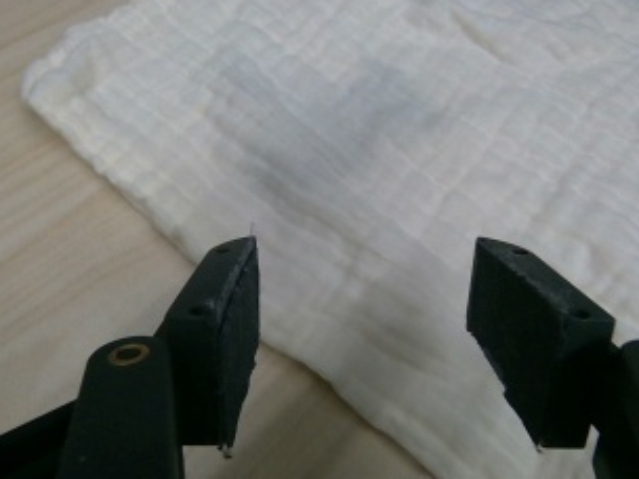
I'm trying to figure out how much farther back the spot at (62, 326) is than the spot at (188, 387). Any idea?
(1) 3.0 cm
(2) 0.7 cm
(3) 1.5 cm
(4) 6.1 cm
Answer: (4)
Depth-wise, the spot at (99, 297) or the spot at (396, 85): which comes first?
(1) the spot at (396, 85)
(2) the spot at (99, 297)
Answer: (2)
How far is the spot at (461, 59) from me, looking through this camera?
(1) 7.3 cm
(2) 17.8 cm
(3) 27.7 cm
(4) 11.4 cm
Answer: (2)
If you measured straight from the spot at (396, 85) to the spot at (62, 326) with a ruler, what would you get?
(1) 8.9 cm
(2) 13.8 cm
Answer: (2)
